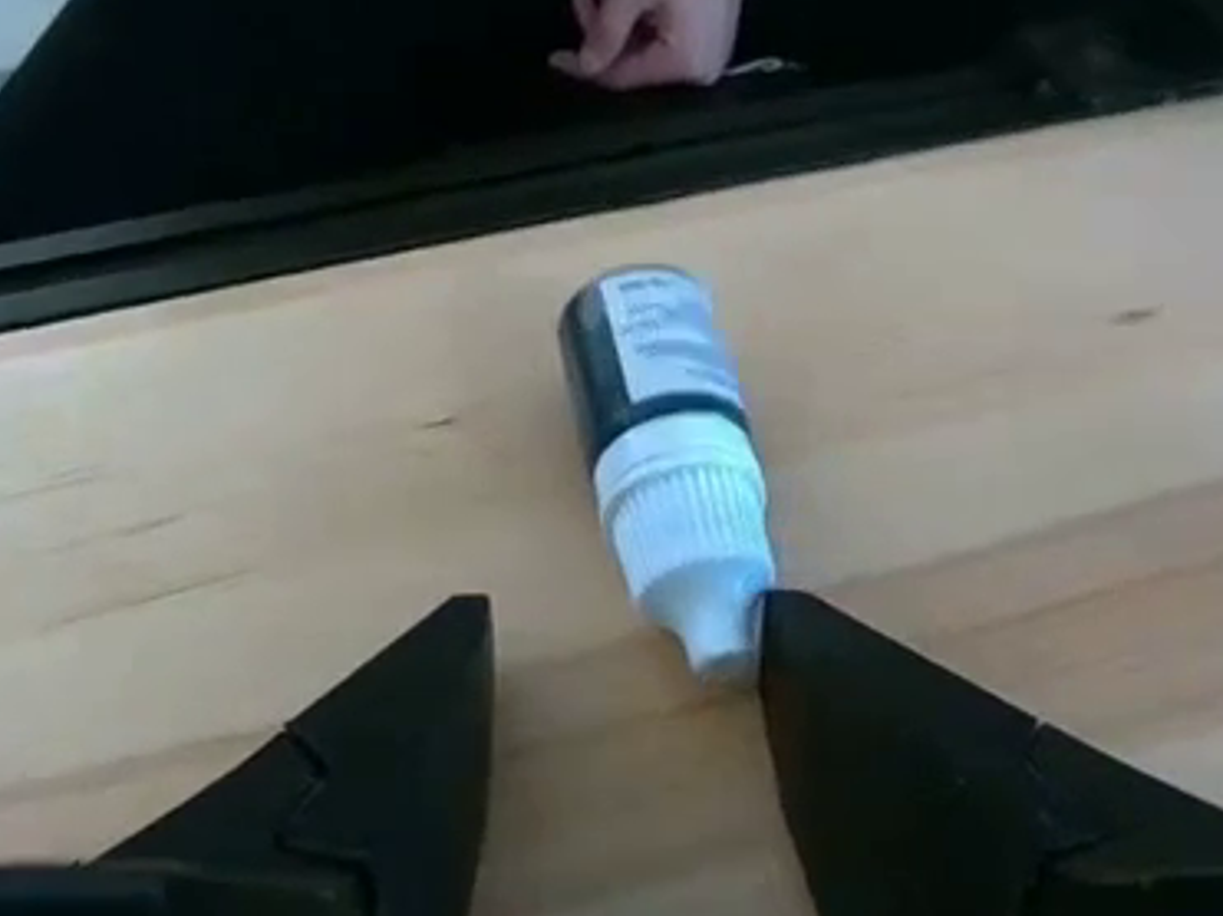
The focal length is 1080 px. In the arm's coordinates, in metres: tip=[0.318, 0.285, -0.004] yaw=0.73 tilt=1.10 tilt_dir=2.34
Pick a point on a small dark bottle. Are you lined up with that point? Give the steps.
Small dark bottle: pixel (657, 459)
Going straight down, the gripper lands at: (652, 656)
Offset right in the image ≈ 0.002 m
Offset up in the image ≈ 0.016 m
Image right, in the arm's axes = (cos(yaw), sin(yaw)) = (cos(0.73), sin(0.73)) = (0.745, 0.667)
Image up, in the arm's axes = (-sin(yaw), cos(yaw)) = (-0.667, 0.745)
Move = offset right × image right + offset up × image up = 0.002 × (0.745, 0.667) + 0.016 × (-0.667, 0.745) = (-0.009, 0.013) m
Target = tip + move = (0.318, 0.285) + (-0.009, 0.013) = (0.309, 0.298) m
Distance to move = √((-0.009)² + 0.013²) = 0.016 m
Lined up (within 0.02 m)? 0.016 < 0.02, so yes
